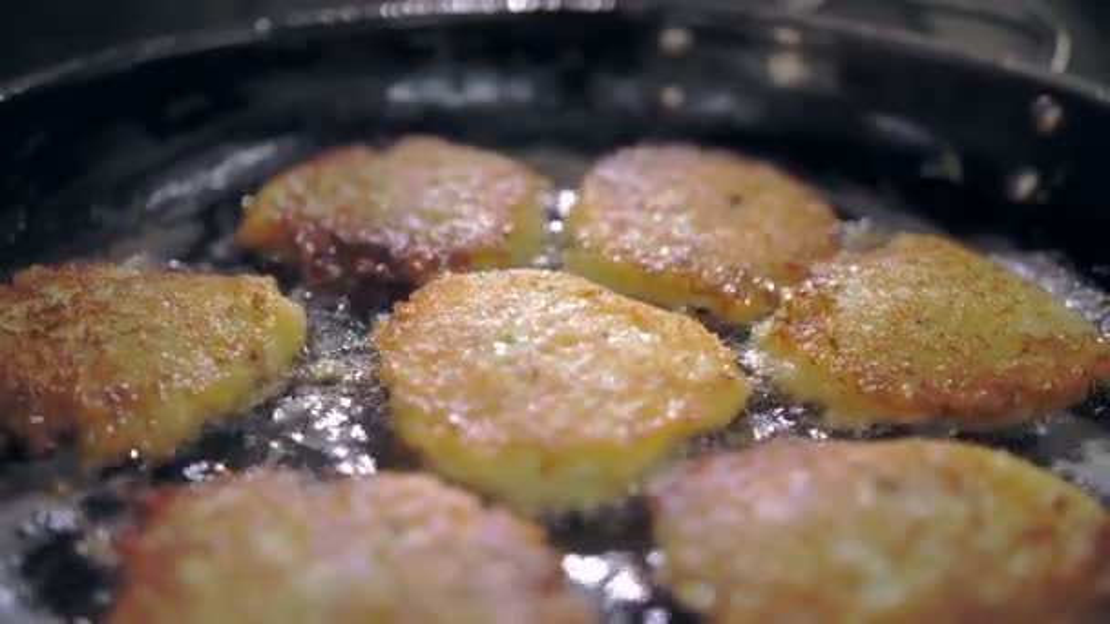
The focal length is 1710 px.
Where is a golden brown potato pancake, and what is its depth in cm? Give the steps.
Position in the image: (548, 384)
Edges: (380, 373), (745, 398)
Apparent size = √((745 - 380)² + (398 - 373)²) = 366 px
Real size ≈ 8.0 cm
Distance = focal length · real size / apparent size = 1710 · 8.0 / 366 = 37.4 cm
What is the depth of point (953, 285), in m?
0.408
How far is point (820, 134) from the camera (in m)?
0.483
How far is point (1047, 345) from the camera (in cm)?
39.1
